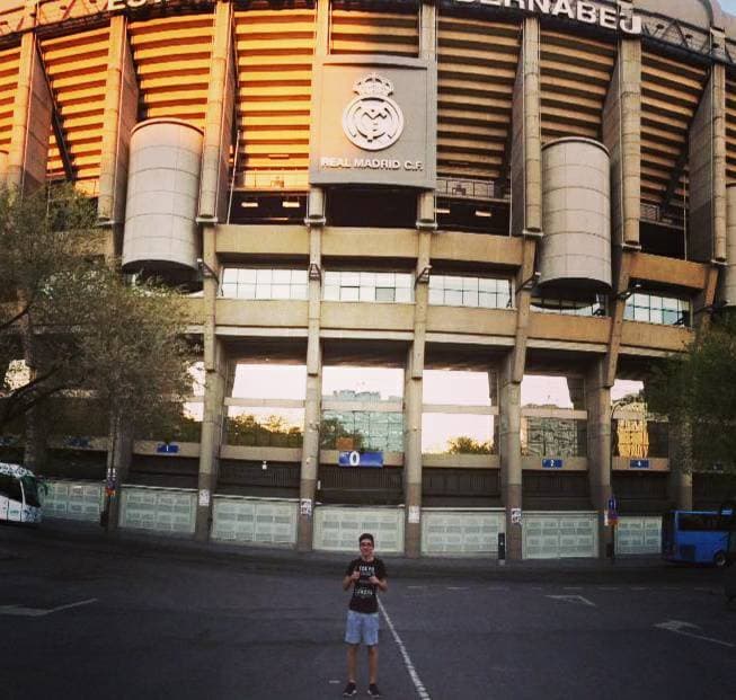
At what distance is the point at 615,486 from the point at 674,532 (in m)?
6.02

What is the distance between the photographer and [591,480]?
37625 millimetres

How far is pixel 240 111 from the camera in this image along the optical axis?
122 ft

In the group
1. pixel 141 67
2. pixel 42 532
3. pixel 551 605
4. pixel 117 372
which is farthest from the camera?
pixel 141 67

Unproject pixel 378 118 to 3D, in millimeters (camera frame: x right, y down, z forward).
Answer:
(500, -11384, 33719)

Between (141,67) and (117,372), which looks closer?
(117,372)

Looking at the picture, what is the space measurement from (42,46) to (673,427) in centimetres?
3898

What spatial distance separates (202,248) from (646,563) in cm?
2787

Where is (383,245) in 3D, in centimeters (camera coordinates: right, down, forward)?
(80, -528, 3450)

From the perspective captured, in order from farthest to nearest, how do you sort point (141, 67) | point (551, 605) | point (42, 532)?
1. point (141, 67)
2. point (42, 532)
3. point (551, 605)

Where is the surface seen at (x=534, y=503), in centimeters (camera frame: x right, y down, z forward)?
(909, 835, 3728)

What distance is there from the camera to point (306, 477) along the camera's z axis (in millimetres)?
33844

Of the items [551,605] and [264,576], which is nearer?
[551,605]

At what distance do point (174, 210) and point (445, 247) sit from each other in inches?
550

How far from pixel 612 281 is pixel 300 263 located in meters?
16.7

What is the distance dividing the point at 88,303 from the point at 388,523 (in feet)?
64.4

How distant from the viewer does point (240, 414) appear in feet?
123

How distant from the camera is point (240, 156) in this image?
38.8 meters

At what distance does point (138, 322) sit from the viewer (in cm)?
2234

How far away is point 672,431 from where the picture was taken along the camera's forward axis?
1394 inches

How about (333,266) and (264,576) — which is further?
(333,266)

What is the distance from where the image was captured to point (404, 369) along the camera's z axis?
38094mm

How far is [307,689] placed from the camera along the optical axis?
8562 millimetres
